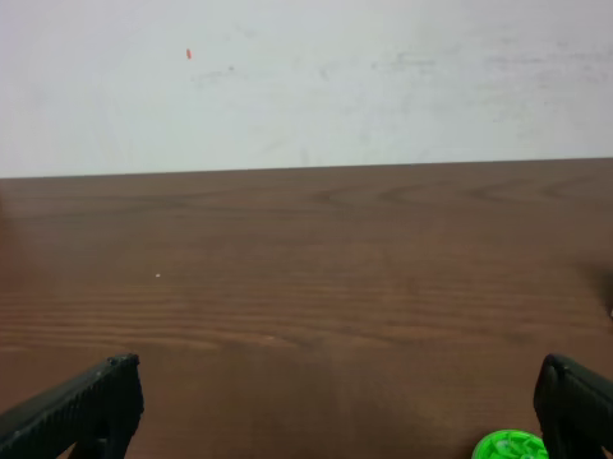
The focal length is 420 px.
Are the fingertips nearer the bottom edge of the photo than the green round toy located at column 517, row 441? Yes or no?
No.
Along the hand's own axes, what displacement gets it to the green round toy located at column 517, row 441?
Right by 0.102 m, down by 0.131 m and forward by 0.081 m.
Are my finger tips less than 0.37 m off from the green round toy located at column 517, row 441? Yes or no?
Yes.
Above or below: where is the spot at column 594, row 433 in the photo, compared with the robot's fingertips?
Below.
